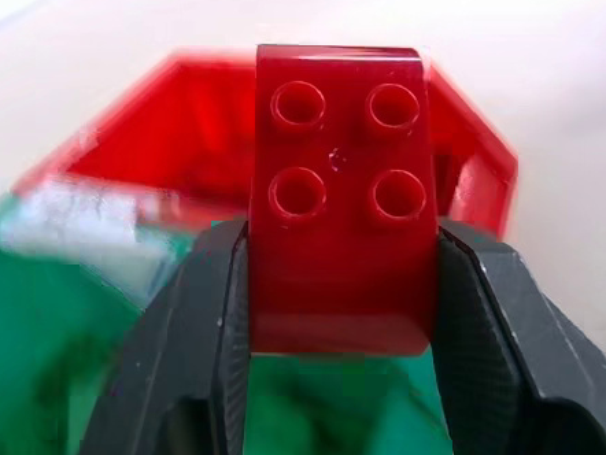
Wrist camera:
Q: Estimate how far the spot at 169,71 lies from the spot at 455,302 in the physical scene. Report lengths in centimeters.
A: 23.7 cm
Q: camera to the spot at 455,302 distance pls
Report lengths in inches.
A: 3.1 in
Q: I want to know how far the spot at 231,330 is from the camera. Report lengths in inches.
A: 2.7 in
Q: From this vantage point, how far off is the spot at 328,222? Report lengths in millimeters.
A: 90 mm
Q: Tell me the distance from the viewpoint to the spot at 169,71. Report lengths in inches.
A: 10.9 in
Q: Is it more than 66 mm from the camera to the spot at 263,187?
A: yes
